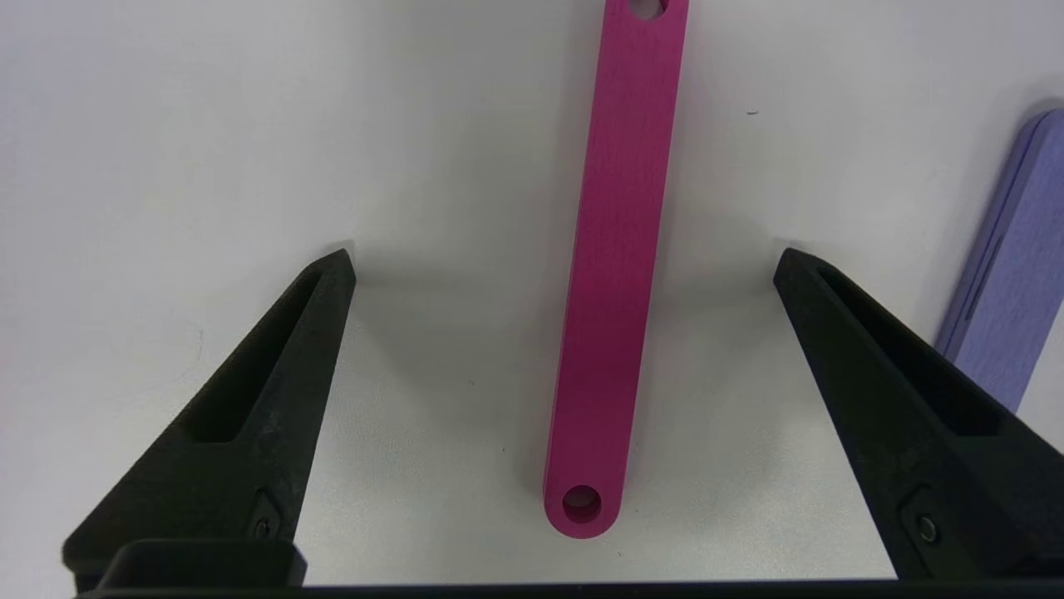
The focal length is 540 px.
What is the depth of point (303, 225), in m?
0.128
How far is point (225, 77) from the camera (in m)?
0.126
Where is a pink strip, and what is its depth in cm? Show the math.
Pixel: (641, 51)
Endpoints: (572, 261), (652, 271)
Apparent span = sqrt((652 - 572)^2 + (271 - 261)^2) = 81 px
True span: about 1.8 cm
Depth = focal length * true span / apparent span = 540 * 1.8 / 81 = 12.0 cm
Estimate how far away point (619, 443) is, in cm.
12.3
